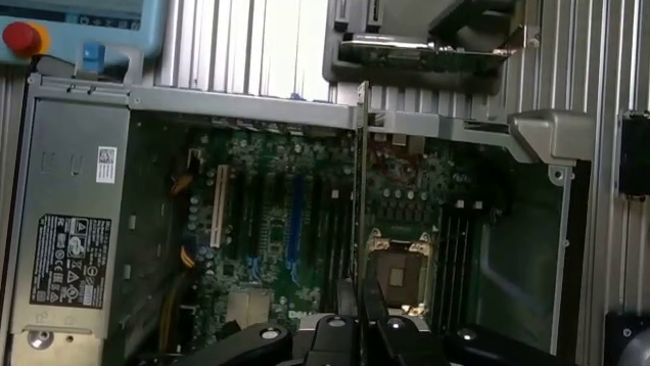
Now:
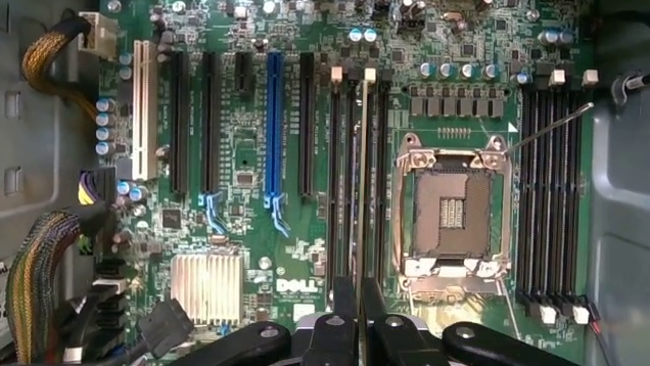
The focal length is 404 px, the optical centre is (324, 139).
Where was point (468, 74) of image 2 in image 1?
[411, 197]
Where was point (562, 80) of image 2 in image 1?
[462, 206]
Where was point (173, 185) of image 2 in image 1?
[233, 251]
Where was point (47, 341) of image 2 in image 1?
[174, 340]
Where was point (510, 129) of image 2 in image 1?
[433, 229]
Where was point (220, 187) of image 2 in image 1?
[259, 253]
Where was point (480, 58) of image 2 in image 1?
[419, 186]
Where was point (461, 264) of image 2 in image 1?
[399, 307]
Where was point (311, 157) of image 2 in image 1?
[315, 238]
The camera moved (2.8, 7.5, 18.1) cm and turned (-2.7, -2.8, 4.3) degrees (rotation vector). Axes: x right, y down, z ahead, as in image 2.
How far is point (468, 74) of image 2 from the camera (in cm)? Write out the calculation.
Same point in image 1: (411, 197)
Lens distortion: small
With the camera's turn undone = (411, 197) rotated by (2.7, 2.8, -4.3) degrees = (435, 171)
Shift in y = 171 − 74 = 97 px
Pixels from centre = 171 − 139 = 32 px
Depth = (focal length × move down − pixels from centre × move ahead) / shift = (404 × 7.5 − 32 × 18.1) / 97 = (3030 − 579.2) / 97 = 2450.8 / 97 = 25.3 cm
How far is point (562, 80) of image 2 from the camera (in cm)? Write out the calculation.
Same point in image 1: (462, 206)
Lens distortion: small
With the camera's turn undone = (462, 206) rotated by (2.7, 2.8, -4.3) degrees = (488, 176)
Shift in y = 176 − 80 = 96 px
Pixels from centre = 176 − 139 = 37 px
Depth = (focal length × move down − pixels from centre × move ahead) / shift = (404 × 7.5 − 37 × 18.1) / 96 = (3030 − 669.7) / 96 = 2360.3 / 96 = 24.6 cm
